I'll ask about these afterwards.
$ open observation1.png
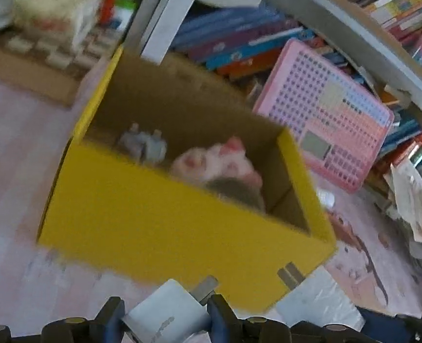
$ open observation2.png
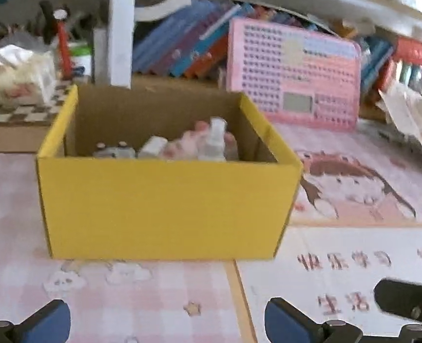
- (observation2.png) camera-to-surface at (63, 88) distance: 0.652 metres
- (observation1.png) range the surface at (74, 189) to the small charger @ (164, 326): 0.159 metres
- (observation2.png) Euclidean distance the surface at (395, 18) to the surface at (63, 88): 0.937 metres
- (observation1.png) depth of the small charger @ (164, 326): 0.121 metres
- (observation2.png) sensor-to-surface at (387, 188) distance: 0.595 metres
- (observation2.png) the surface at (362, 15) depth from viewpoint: 0.919 metres
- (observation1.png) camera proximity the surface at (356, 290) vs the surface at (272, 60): The surface at (356, 290)
